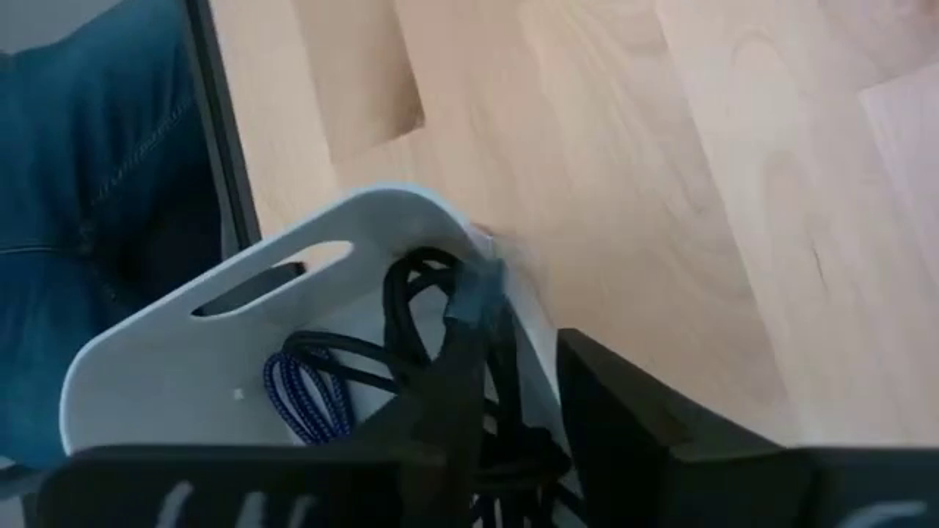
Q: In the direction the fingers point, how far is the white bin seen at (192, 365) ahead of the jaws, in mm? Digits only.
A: 42
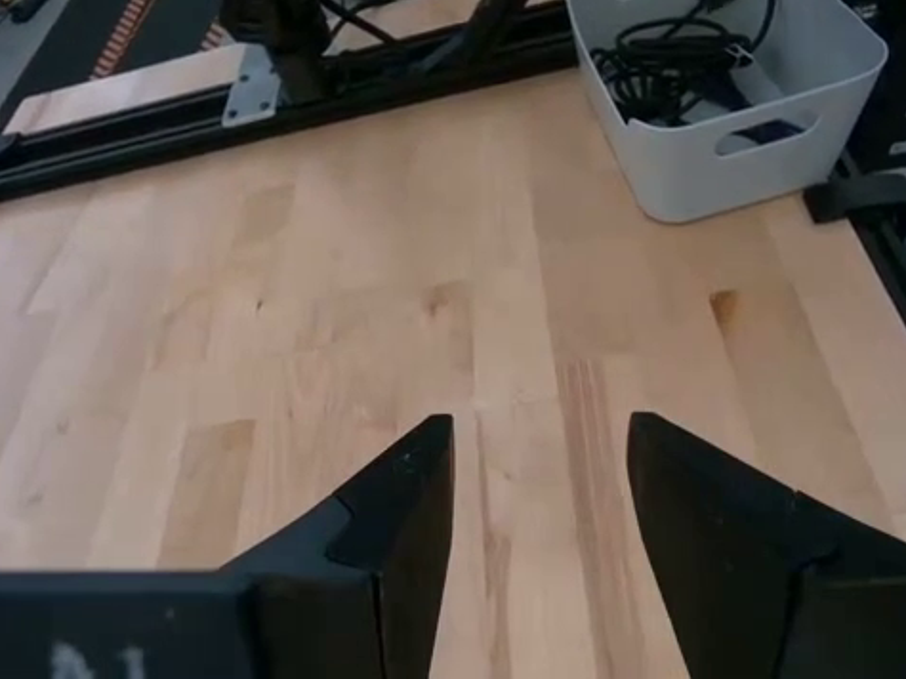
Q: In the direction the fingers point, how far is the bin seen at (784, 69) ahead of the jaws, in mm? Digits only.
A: 356
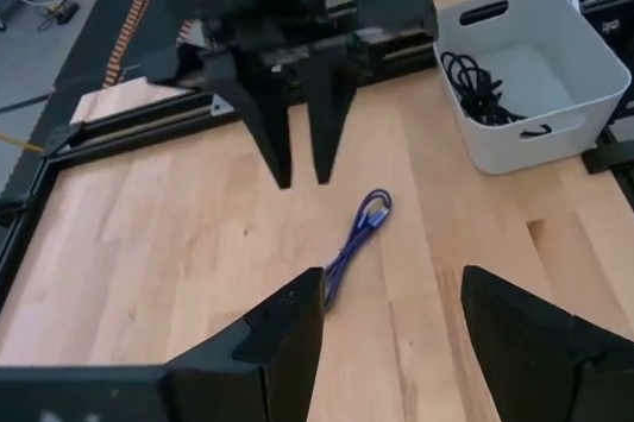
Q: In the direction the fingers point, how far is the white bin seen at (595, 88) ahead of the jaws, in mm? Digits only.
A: 292
